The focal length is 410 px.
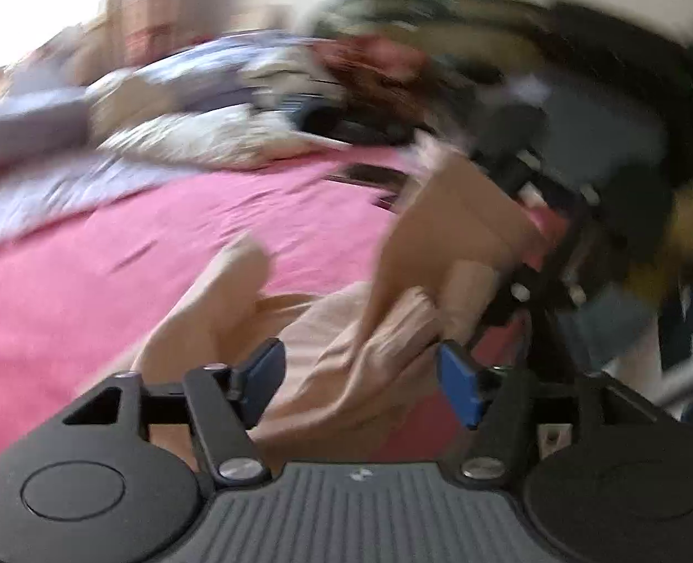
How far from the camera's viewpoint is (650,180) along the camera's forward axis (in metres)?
0.14

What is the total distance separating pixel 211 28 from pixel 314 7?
913 mm

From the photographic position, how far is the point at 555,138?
6.53 inches

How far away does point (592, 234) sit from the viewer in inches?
5.97

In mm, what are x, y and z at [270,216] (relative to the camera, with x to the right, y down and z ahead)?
(-101, -84, 527)

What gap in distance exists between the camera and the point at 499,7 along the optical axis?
1.18 meters

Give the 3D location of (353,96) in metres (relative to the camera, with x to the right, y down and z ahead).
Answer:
(0.015, -0.487, 1.008)

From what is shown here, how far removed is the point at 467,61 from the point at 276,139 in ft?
2.61

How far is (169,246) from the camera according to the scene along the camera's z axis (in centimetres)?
44.2

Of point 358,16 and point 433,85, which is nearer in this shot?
point 433,85

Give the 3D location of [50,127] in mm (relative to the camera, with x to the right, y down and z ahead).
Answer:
(-801, -390, 828)

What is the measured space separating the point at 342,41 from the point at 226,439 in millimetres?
1282

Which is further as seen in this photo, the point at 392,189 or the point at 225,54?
the point at 225,54

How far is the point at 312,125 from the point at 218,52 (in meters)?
0.75

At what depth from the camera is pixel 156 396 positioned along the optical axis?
0.09 metres

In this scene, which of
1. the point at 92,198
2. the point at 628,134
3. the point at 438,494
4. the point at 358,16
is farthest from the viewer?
the point at 358,16

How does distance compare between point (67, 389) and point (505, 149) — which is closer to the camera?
point (505, 149)

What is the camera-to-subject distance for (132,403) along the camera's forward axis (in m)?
0.08

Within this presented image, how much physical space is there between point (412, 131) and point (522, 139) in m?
0.89

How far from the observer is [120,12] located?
5.931ft

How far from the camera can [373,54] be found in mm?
1074

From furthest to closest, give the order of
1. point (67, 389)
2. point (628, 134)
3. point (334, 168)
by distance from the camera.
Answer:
point (334, 168), point (67, 389), point (628, 134)

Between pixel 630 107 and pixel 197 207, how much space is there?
534mm
